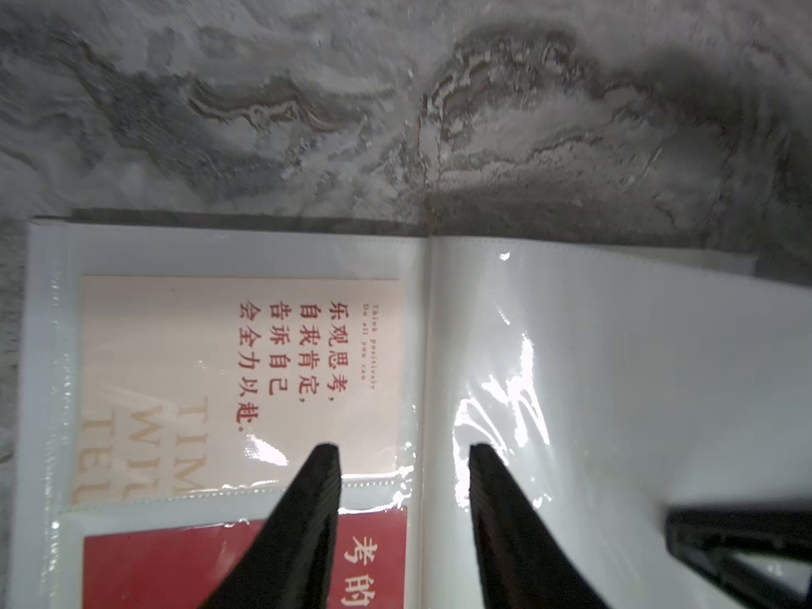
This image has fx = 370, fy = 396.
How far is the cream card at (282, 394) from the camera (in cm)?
16.8
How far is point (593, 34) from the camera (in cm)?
23.5
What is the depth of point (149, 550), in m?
0.169
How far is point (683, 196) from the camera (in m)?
0.245
